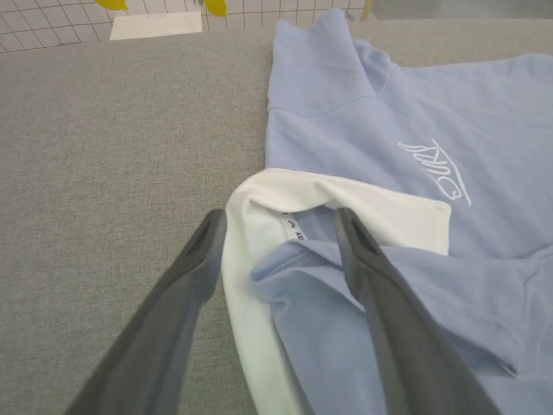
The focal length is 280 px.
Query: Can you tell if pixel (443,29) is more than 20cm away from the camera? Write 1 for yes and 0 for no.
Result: 1
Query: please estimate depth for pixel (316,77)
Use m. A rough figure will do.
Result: Approximately 0.24m.
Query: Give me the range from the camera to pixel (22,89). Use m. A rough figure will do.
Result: Approximately 0.24m.
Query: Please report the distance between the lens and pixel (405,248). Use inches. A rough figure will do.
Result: Approximately 6in.
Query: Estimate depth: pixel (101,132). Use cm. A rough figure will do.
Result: Approximately 21cm.
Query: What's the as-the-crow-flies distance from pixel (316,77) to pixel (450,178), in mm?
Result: Approximately 138mm.
